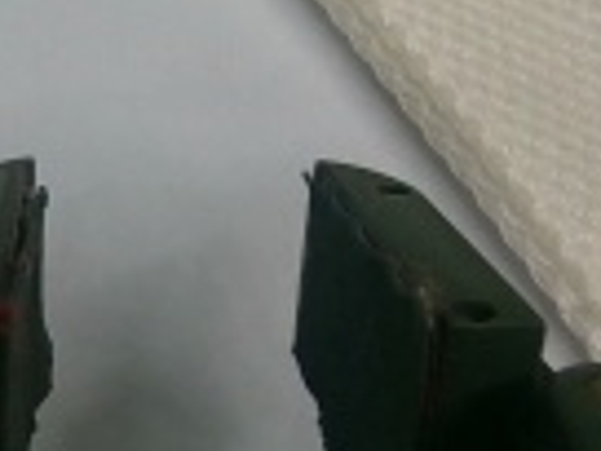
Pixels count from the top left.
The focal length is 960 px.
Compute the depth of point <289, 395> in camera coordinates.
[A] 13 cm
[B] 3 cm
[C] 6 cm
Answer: A
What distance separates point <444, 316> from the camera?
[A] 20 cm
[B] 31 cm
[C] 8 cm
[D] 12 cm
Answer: C
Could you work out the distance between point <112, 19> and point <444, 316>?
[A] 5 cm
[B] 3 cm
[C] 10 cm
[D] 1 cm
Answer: C
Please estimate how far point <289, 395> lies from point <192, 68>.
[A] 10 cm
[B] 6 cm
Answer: B
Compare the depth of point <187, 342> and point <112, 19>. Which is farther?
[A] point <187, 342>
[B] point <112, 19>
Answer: B
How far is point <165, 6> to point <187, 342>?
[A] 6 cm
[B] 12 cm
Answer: A
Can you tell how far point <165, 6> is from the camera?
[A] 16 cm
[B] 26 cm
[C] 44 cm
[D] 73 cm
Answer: A
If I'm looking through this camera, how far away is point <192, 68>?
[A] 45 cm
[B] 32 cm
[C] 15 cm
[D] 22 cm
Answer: C
